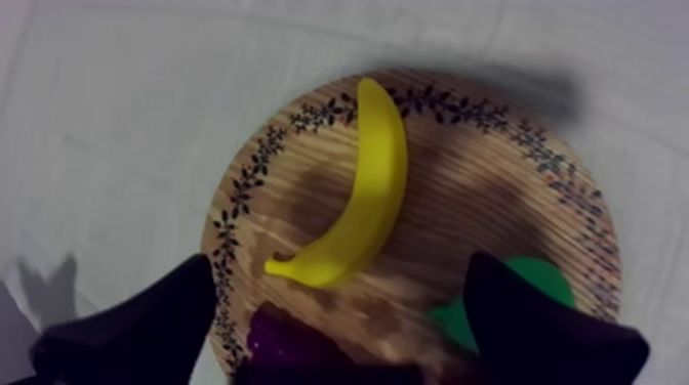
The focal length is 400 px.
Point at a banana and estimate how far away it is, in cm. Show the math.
Location: (338, 254)
Edge pixels: (308, 285), (397, 113)
Size in the image = √((397 − 308)² + (285 − 113)²) = 194 px
Actual size ≈ 12.3 cm
Depth = focal length × actual size / size in the image = 400 × 12.3 / 194 = 25.4 cm
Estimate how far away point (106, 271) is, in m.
0.355
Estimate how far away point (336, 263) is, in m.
0.244
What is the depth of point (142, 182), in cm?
33.7
